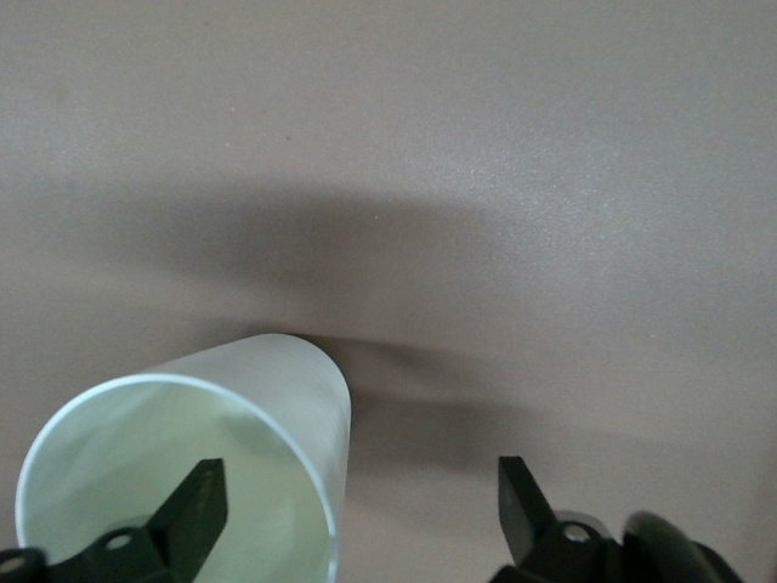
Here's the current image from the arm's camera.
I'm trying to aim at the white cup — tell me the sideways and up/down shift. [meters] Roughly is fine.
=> 0.02 m left, then 0.04 m up
